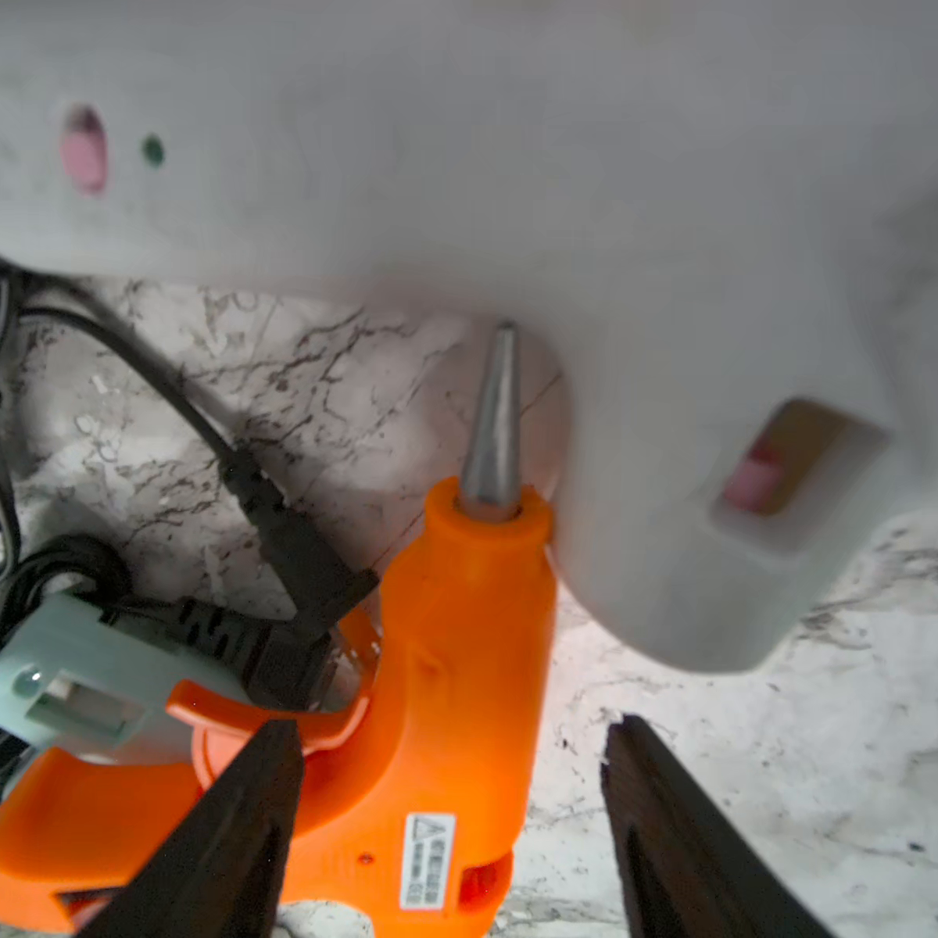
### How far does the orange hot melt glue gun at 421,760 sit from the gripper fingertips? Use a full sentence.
The gap between the jaw tips and the orange hot melt glue gun at 421,760 is about 0.9 centimeters.

